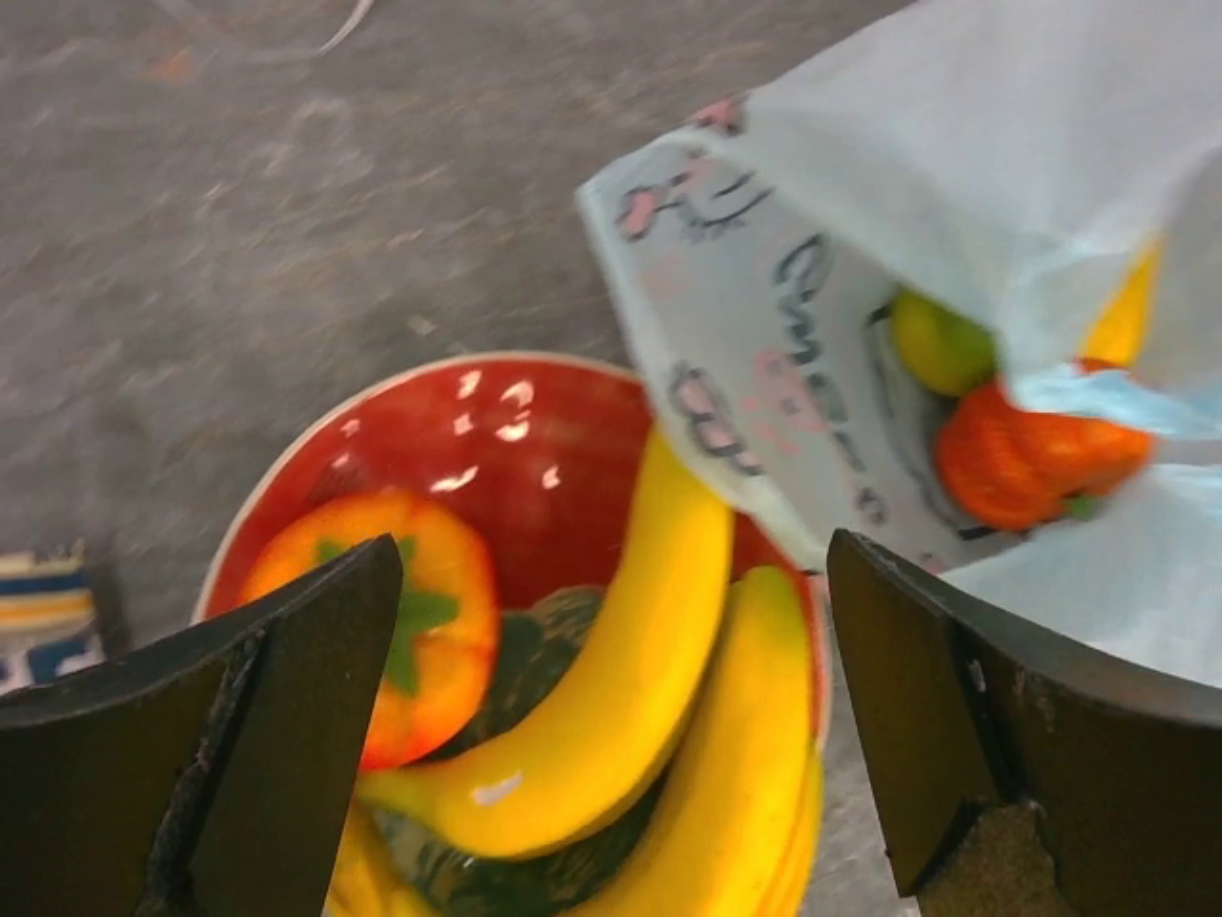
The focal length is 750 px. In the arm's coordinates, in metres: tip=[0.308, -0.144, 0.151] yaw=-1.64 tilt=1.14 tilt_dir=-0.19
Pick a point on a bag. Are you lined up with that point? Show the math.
Bag: pixel (982, 153)
Spot straight below the gripper: (525, 598)
Offset right in the picture: about 0.077 m
Offset up in the picture: about 0.088 m
Picture right, in the arm's axes = (cos(yaw), sin(yaw)) = (cos(-1.64), sin(-1.64)) = (-0.069, -0.998)
Picture up, in the arm's axes = (-sin(yaw), cos(yaw)) = (0.998, -0.069)
Move = offset right * picture right + offset up * picture up = 0.077 * (-0.069, -0.998) + 0.088 * (0.998, -0.069) = (0.083, -0.083) m
Goal = tip + move = (0.308, -0.144) + (0.083, -0.083) = (0.391, -0.227) m
Length of the move = sqrt(0.083^2 + (-0.083)^2) = 0.117 m
Lined up (within 0.02 m)? 0.117 >= 0.02, so no
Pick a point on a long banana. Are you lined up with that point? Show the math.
Long banana: pixel (558, 778)
Spot straight below the gripper: (525, 598)
Offset right in the picture: about 0.002 m
Offset up in the picture: about -0.052 m
Picture right, in the arm's axes = (cos(yaw), sin(yaw)) = (cos(-1.64), sin(-1.64)) = (-0.069, -0.998)
Picture up, in the arm's axes = (-sin(yaw), cos(yaw)) = (0.998, -0.069)
Move = offset right * picture right + offset up * picture up = 0.002 * (-0.069, -0.998) + (-0.052) * (0.998, -0.069) = (-0.052, 0.002) m
Goal = tip + move = (0.308, -0.144) + (-0.052, 0.002) = (0.256, -0.142) m
Length of the move = sqrt((-0.052)^2 + 0.002^2) = 0.052 m
Lined up (within 0.02 m)? 0.052 >= 0.02, so no
